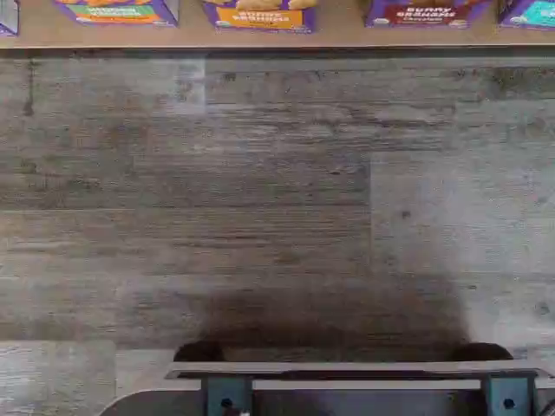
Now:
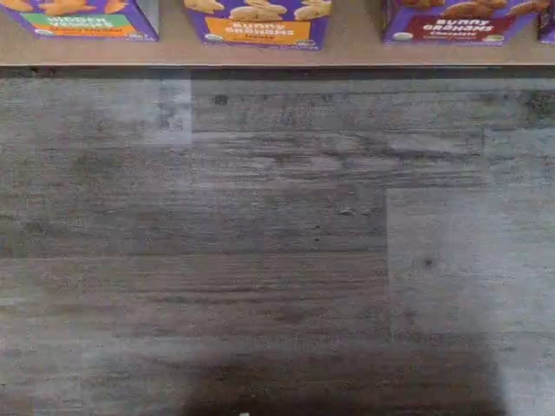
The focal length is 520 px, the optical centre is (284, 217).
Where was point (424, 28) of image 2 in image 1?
[397, 14]
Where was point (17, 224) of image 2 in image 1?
[61, 181]
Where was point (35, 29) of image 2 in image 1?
[77, 18]
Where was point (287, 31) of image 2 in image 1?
[283, 18]
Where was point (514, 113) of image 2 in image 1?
[480, 86]
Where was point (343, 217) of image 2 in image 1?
[333, 176]
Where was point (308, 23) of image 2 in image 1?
[300, 12]
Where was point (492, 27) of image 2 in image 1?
[454, 13]
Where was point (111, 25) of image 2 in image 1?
[139, 14]
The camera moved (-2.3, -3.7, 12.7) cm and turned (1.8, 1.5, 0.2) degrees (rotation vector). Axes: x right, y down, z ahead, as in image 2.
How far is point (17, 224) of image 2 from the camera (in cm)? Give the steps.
Same point in image 1: (61, 181)
Lens distortion: small
Without the rotation = (61, 181) rotated by (-1.8, -1.5, -0.2) degrees = (45, 198)
Disparity in x = 45 − 17 = 28 px
Pixels from centre = 45 − 284 = -239 px
Depth = (focal length × move right − pixels from centre × move ahead) ÷ disparity = (520 × (-2.3) − (-239) × 12.7) ÷ 28 = (-1196 − (-3035.3)) ÷ 28 = 1839.3 ÷ 28 = 65.7 cm
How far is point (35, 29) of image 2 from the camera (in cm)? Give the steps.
Same point in image 1: (77, 18)
Lens distortion: small
Without the rotation = (77, 18) rotated by (-1.8, -1.5, -0.2) degrees = (63, 35)
Disparity in x = 63 − 35 = 28 px
Pixels from centre = 63 − 284 = -221 px
Depth = (focal length × move right − pixels from centre × move ahead) ÷ disparity = (520 × (-2.3) − (-221) × 12.7) ÷ 28 = (-1196 − (-2806.7)) ÷ 28 = 1610.7 ÷ 28 = 57.5 cm
